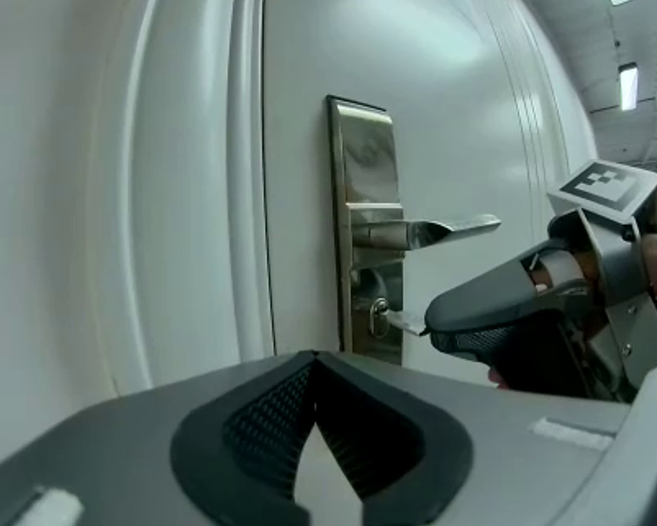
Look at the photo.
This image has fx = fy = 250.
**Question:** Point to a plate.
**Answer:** 359,171

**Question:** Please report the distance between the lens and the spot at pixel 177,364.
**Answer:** 13.0 centimeters

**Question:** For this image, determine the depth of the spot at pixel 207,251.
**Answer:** 14.1 centimeters

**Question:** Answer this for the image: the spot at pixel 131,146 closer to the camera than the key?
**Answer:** yep

